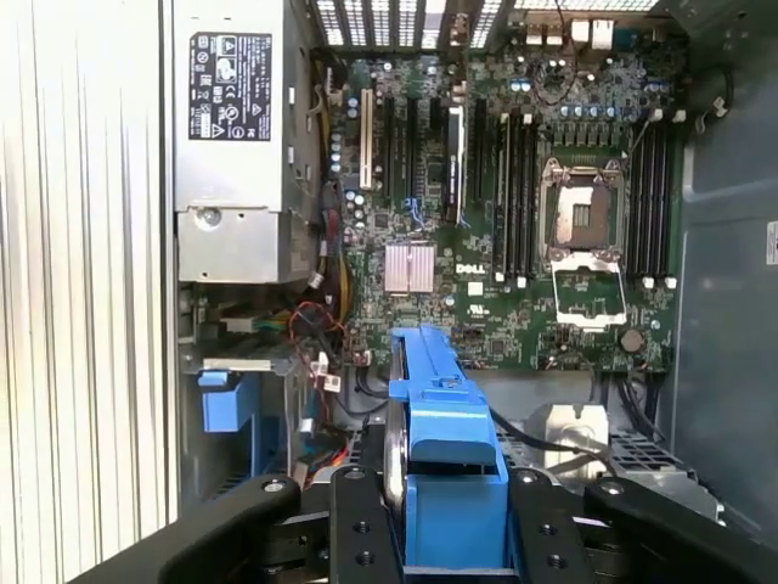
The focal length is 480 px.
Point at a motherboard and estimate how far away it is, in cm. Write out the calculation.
Position in the image: (508, 179)
Endpoints: (345, 202), (680, 202)
Size in pixels = 680 − 345 = 335 px
Physical size ≈ 30.9 cm
Depth = focal length × physical size / size in pixels = 480 × 30.9 / 335 = 44.3 cm
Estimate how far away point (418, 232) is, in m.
0.44
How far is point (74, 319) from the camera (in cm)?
30.2
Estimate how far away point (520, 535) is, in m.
0.09
